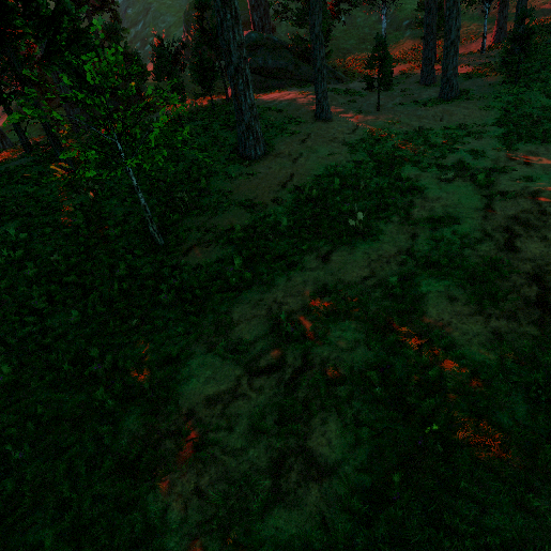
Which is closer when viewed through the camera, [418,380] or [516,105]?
[418,380]

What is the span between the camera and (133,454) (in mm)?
5487

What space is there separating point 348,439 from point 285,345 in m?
2.28

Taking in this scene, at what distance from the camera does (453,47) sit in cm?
1848

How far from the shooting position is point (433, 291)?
715 cm

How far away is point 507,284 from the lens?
6860 mm

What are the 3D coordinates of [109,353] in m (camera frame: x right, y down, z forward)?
(-3.74, 1.75, 7.74)

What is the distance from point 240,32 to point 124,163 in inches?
303

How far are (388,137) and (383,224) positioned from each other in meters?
8.10

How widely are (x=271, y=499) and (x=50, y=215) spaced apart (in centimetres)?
1270

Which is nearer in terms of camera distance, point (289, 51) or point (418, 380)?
point (418, 380)

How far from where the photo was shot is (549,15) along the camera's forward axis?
1075 inches

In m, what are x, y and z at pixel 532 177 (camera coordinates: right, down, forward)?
(8.10, -3.12, 10.80)

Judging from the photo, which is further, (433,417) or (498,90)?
(498,90)

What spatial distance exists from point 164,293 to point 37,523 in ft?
17.0

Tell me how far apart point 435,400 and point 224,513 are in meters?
3.31

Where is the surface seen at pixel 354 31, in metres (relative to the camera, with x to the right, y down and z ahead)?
(8.54, -26.35, 36.37)

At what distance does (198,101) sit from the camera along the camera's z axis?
29.2 meters

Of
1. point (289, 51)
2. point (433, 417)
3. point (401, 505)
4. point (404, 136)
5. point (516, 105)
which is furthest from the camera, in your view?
point (289, 51)

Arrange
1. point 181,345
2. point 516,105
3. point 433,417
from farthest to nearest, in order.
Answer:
point 516,105 → point 181,345 → point 433,417

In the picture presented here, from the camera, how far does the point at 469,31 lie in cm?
3027

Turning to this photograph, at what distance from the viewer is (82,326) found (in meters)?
8.79

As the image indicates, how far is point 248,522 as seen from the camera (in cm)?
441
